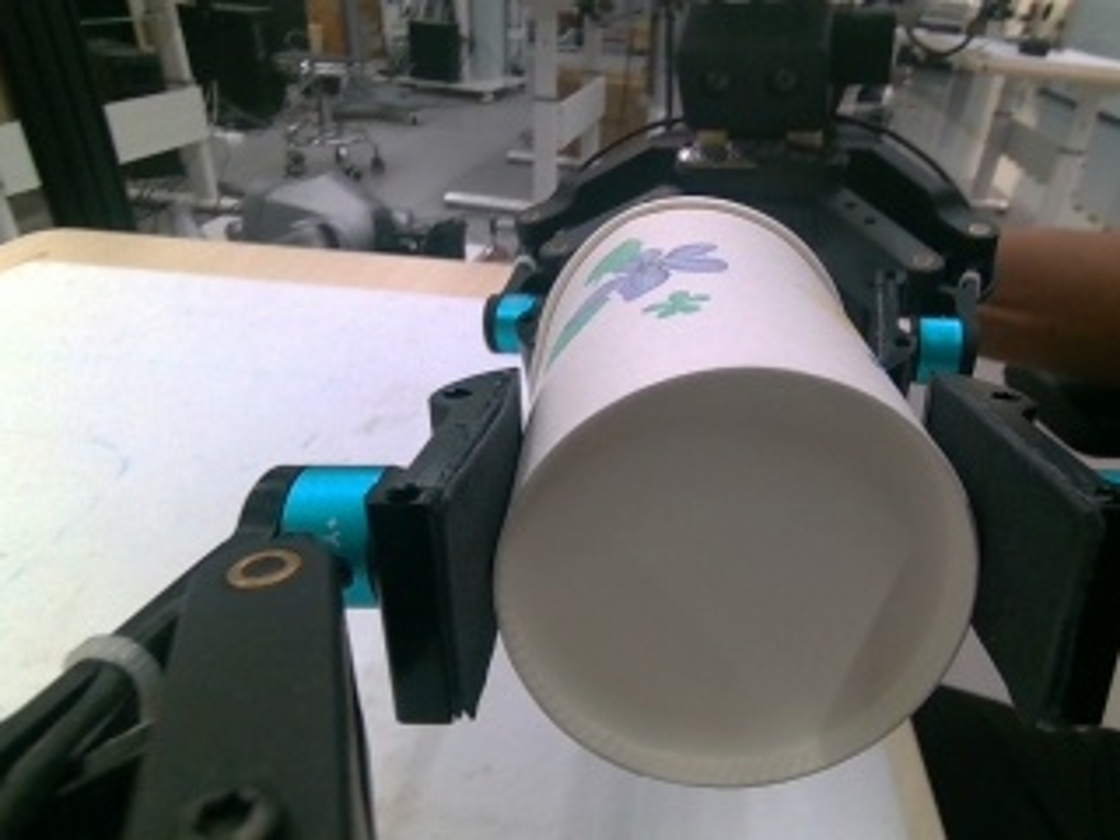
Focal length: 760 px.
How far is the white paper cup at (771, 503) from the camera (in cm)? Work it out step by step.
Actual size ≈ 4.7 cm
Edges: (524, 462), (970, 536)
Size in pixels = √((970 − 524)² + (536 − 462)²) = 452 px
Depth = focal length × actual size ÷ size in pixels = 760 × 4.7 ÷ 452 = 7.9 cm
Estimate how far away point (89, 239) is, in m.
0.59
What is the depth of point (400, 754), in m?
0.22
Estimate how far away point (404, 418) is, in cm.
37.5
